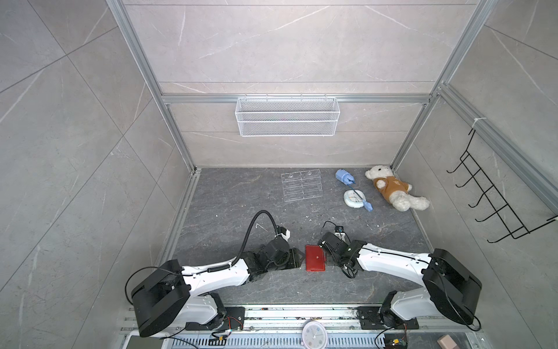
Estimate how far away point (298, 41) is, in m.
0.776
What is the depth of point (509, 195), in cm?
64.9
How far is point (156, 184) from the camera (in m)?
0.934
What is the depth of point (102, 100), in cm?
65.0
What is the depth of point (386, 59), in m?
0.837
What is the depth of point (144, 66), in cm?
82.0
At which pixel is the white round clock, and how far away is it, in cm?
(314, 334), 70.0 cm
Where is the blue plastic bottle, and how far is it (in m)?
(342, 174), 1.116 m
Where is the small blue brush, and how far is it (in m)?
(369, 207), 1.009 m
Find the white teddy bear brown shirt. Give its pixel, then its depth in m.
(397, 192), 1.009 m
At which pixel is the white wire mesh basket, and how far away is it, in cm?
(251, 120), 95.6 cm
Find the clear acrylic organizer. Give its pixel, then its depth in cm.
(300, 185), 108.9 cm
